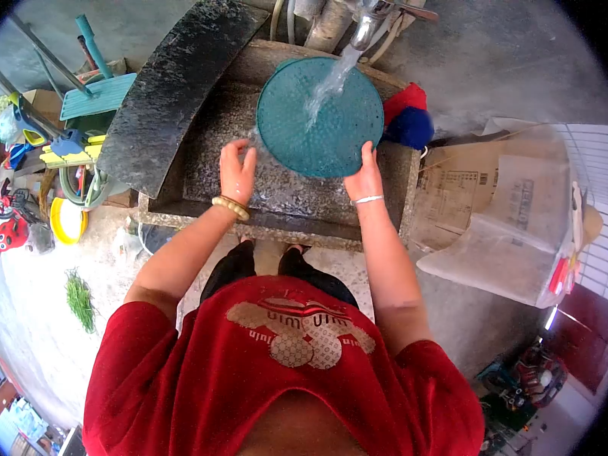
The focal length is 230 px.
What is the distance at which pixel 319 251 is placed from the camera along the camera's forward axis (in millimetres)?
1272

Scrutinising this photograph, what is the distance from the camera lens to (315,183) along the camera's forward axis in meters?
0.69

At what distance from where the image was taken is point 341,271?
1340 mm

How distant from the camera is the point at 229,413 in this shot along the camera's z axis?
0.12 meters

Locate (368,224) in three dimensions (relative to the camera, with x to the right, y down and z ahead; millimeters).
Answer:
(120, -7, 423)

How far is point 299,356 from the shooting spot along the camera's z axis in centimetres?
22.1

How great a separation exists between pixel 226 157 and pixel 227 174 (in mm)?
37

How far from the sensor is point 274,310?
0.885 feet

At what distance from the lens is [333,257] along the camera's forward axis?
1.32 meters

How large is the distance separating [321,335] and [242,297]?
110 mm

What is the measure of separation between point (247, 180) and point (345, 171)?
19.5 centimetres

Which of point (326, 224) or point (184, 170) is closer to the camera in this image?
point (184, 170)

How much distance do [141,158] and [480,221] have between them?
46.12 inches

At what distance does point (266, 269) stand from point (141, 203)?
2.882 feet

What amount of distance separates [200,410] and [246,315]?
126 millimetres

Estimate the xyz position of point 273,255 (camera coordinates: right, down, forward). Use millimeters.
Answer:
(-169, 149, 1267)

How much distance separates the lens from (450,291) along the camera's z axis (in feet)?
4.51

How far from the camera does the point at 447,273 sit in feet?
2.62

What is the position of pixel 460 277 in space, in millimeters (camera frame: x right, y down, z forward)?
(598, 181, 724)
